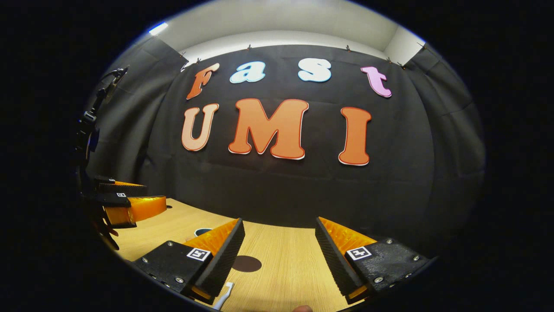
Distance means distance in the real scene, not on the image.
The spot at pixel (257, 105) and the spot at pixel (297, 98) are 193 mm apart.
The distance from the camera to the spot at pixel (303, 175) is 586 mm.
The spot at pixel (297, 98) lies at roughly 584 mm from the camera.
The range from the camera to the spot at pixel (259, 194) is 630 mm.
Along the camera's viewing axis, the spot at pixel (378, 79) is 508 mm out.
